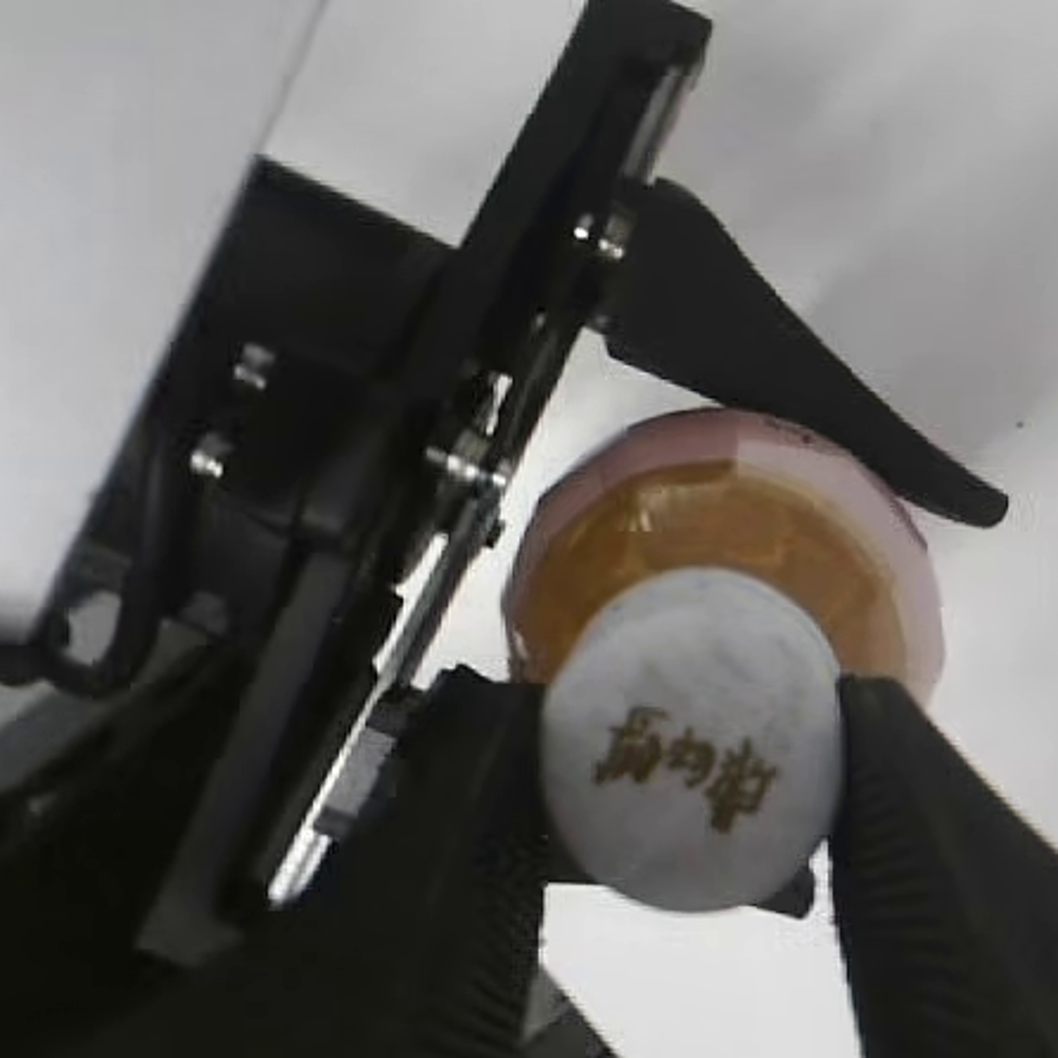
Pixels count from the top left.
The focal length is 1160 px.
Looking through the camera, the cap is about 0.11 m away.
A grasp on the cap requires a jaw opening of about 0.03 m.
